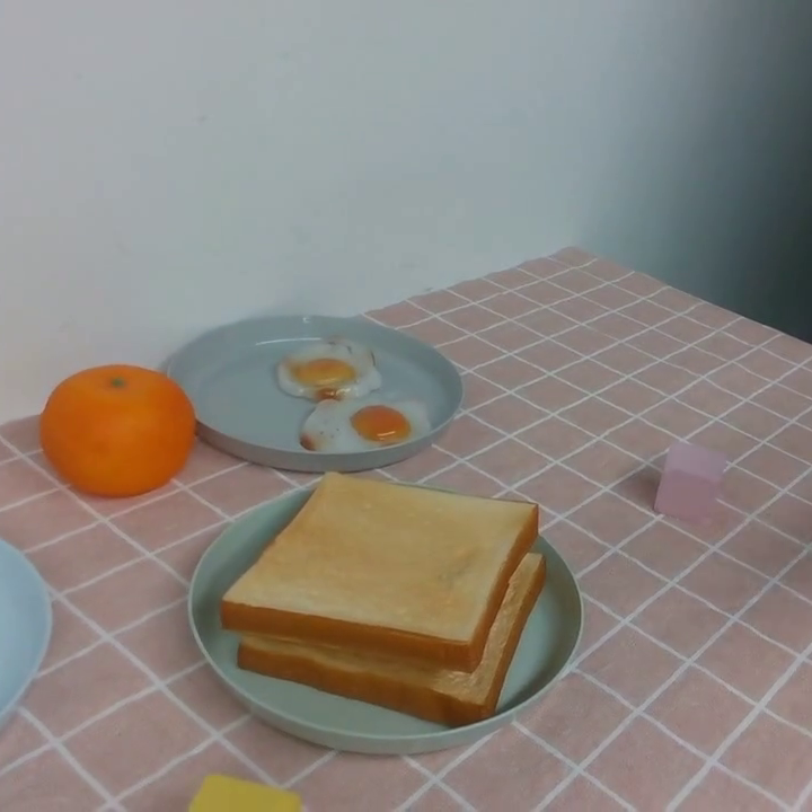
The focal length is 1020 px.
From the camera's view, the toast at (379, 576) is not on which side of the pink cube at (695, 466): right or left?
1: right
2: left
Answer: 1: right
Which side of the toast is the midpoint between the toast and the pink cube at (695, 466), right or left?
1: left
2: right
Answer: 2: right
